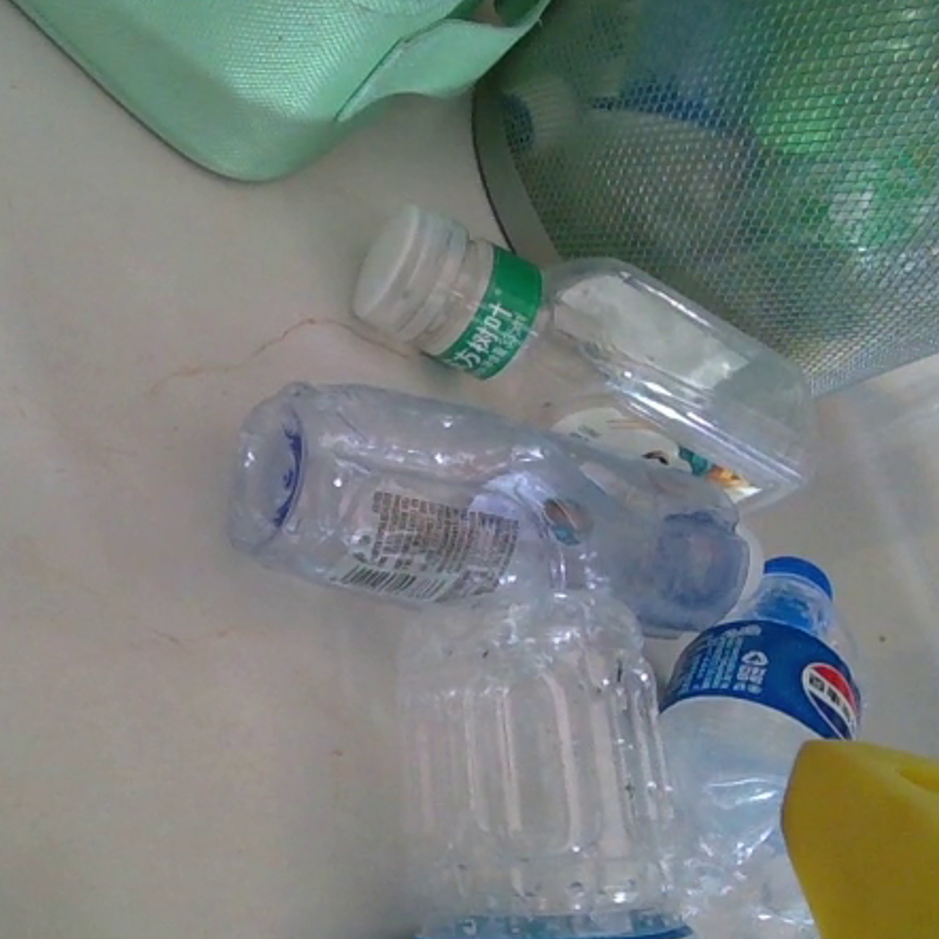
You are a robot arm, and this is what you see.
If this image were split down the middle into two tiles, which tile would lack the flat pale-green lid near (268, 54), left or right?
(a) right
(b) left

(a)

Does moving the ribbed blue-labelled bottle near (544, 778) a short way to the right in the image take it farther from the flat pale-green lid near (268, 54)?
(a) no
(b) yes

(b)

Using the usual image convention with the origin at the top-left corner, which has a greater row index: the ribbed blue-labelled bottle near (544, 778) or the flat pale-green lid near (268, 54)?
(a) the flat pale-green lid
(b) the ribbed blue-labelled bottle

(b)

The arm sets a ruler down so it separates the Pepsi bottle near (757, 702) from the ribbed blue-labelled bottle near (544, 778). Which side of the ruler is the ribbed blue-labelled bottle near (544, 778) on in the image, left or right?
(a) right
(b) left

(b)

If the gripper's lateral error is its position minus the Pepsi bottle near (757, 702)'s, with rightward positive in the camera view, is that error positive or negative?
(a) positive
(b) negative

(b)

